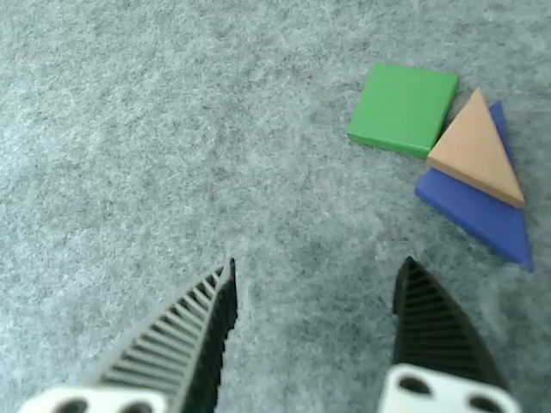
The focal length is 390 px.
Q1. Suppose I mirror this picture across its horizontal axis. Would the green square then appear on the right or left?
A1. right

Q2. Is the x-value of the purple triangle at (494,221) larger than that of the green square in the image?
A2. yes

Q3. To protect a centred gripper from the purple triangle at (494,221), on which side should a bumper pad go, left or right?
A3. right

